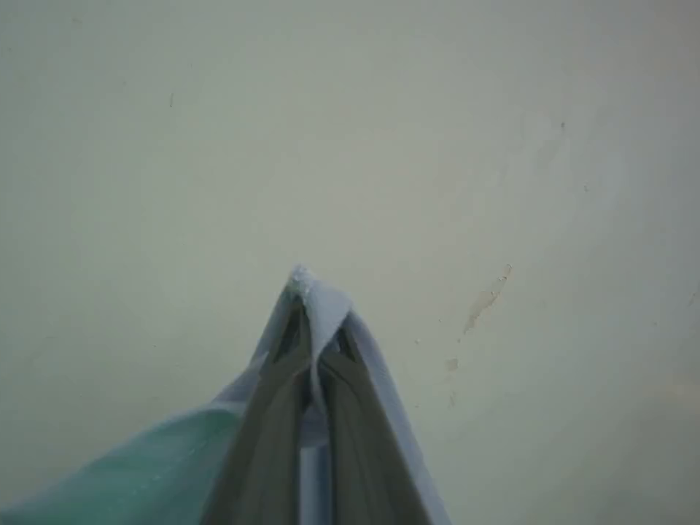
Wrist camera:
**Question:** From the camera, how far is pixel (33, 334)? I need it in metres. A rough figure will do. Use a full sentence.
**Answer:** The distance from the camera to pixel (33, 334) is 0.27 m.

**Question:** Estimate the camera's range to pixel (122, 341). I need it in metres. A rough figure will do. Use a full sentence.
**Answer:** The depth at pixel (122, 341) is 0.29 m.

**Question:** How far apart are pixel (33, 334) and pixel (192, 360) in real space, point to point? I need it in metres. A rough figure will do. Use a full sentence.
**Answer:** A straight line from pixel (33, 334) to pixel (192, 360) would be 0.12 m long.

